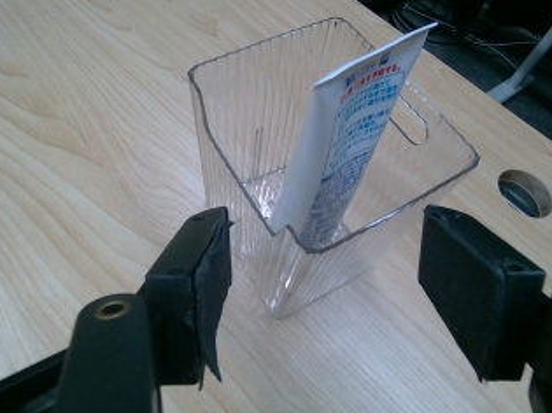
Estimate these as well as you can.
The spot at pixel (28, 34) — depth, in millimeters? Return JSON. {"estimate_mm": 329}
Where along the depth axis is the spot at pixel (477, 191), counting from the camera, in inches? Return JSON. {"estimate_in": 12.1}
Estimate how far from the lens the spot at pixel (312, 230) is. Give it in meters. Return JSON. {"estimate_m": 0.190}
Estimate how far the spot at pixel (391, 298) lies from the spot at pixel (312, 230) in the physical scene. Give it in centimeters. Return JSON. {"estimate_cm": 9.4}
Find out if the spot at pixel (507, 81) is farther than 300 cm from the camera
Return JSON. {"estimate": false}
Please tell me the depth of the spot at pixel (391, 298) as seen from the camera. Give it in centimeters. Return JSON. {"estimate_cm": 24.6}
